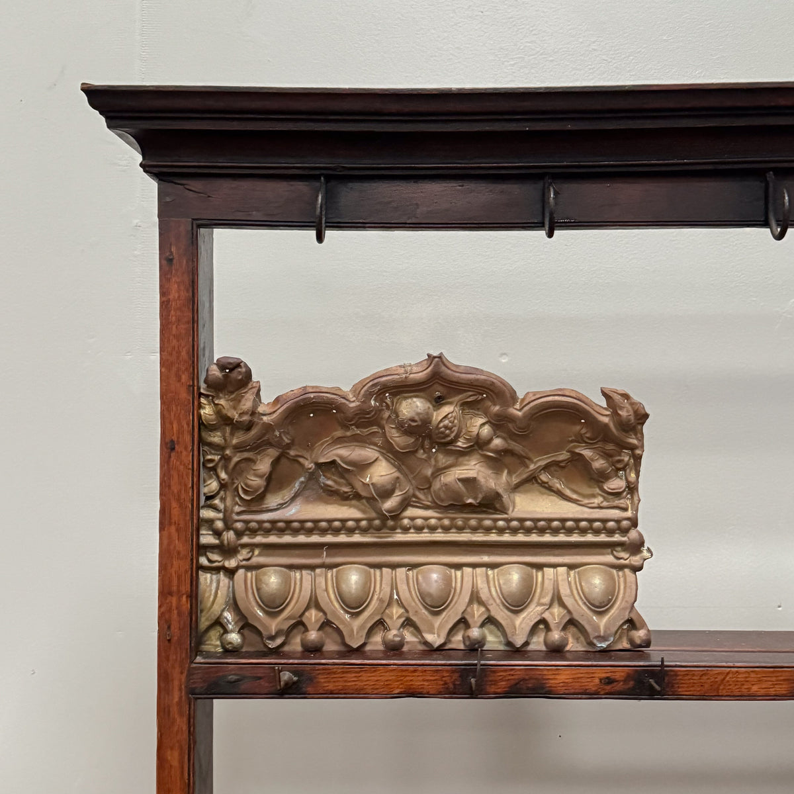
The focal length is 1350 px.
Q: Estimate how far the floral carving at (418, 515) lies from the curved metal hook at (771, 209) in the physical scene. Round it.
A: 12 inches
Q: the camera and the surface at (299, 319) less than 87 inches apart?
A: Yes
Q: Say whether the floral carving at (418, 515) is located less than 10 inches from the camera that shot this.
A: No
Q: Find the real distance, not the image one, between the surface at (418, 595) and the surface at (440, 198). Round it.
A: 10 inches
